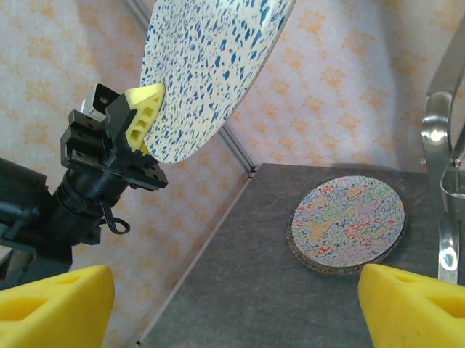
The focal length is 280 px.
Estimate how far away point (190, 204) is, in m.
0.910
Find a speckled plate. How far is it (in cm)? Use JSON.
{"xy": [346, 225], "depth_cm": 64.0}
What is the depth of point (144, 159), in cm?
27.4
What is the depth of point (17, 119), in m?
0.593
